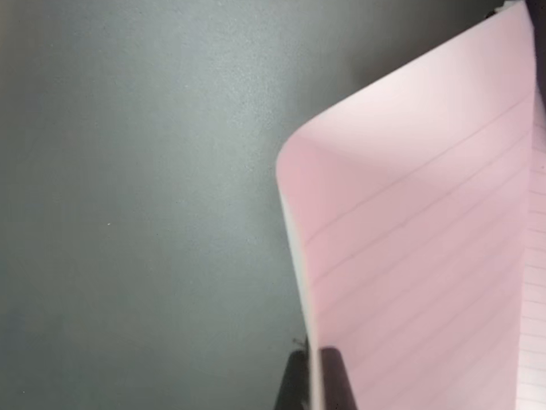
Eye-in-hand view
(1) Of the surface at (x=313, y=353) and the surface at (x=158, y=16), which has the smaller depth?
Solution: The surface at (x=313, y=353).
(2) Of the surface at (x=202, y=340) and the surface at (x=136, y=90), which has the smaller depth?
Solution: The surface at (x=136, y=90).
(3) Please tell me the depth of the surface at (x=67, y=217) as seen from the camera.
Solution: 16.4 cm.
(4) How far are the surface at (x=63, y=188) and the surface at (x=313, y=353) from each other?
Solution: 12.0 cm.
